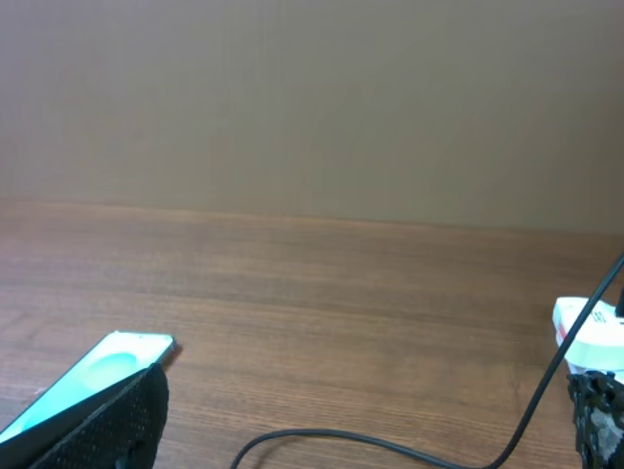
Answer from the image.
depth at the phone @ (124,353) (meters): 0.366
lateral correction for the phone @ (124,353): left
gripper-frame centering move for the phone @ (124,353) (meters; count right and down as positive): -0.217, 0.175
